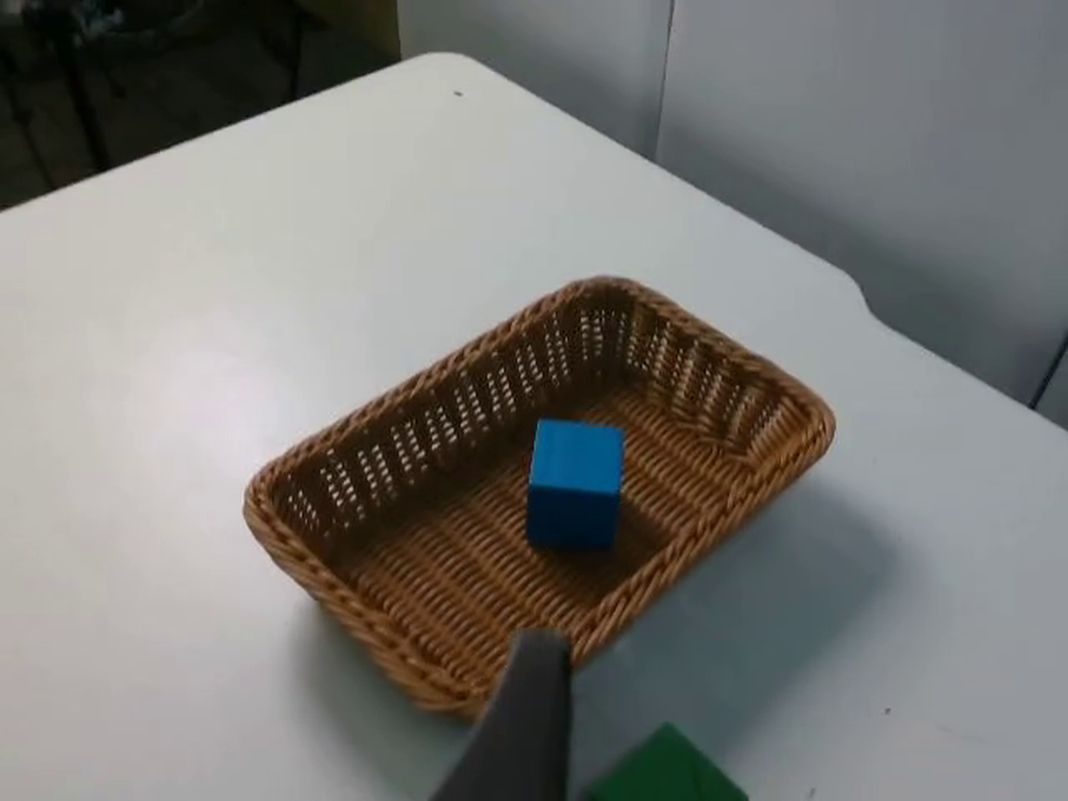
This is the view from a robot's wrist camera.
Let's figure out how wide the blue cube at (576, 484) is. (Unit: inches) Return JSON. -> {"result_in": 2.0}
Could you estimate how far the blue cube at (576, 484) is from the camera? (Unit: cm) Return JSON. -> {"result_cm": 54.0}
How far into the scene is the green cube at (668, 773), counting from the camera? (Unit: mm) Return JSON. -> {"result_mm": 444}
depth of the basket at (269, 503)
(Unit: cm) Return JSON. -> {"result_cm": 52.0}
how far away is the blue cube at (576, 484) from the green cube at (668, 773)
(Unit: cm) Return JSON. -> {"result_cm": 15.8}
